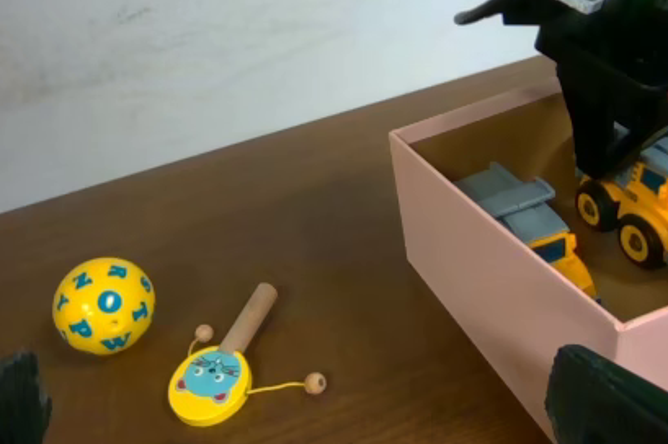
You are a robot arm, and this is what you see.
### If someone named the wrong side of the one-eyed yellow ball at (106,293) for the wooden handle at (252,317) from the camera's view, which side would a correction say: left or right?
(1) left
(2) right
2

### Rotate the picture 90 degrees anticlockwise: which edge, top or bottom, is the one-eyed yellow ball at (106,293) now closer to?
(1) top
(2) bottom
2

